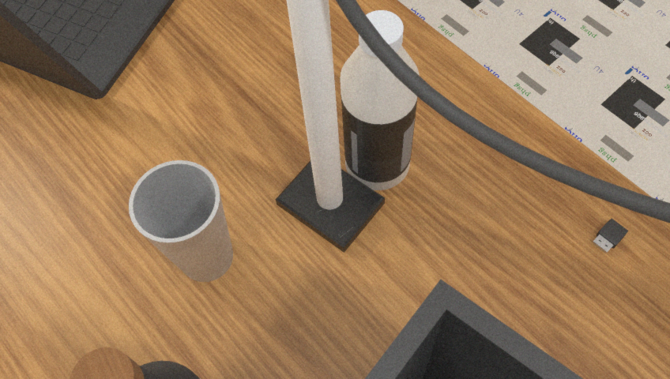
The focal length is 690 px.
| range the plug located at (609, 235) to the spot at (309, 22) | 34.1 cm. |
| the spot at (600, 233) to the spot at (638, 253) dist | 3.6 cm. |
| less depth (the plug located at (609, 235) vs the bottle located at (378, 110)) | The bottle. |
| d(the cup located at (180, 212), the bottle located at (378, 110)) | 18.4 cm. |
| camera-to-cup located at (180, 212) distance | 55.9 cm. |
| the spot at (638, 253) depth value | 57.7 cm. |
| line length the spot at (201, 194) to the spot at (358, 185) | 13.9 cm. |
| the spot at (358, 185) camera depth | 60.0 cm. |
